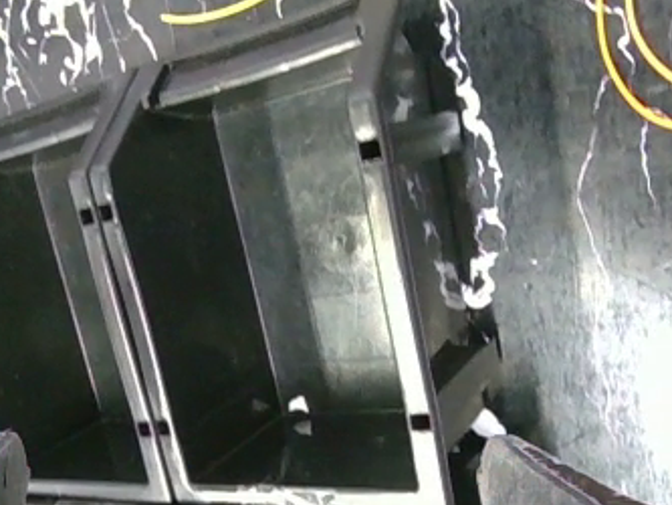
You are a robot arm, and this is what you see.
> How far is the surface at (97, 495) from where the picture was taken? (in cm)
33.5 centimetres.
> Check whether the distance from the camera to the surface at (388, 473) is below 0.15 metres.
no
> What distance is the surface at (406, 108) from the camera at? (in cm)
Maybe 27.8 centimetres.
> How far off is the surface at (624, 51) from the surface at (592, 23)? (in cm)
About 1.5 centimetres, straight-line.
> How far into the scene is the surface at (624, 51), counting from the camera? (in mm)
It's 287 millimetres away.
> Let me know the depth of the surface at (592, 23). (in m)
Around 0.290 metres.
